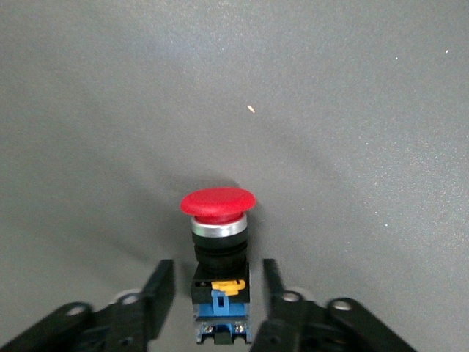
How big is the red-capped button along its longest side in centimeters? A rough figure will do. 4 cm
In this picture, how far from the camera is the red-capped button in centimeters? A rough figure will do. 13 cm
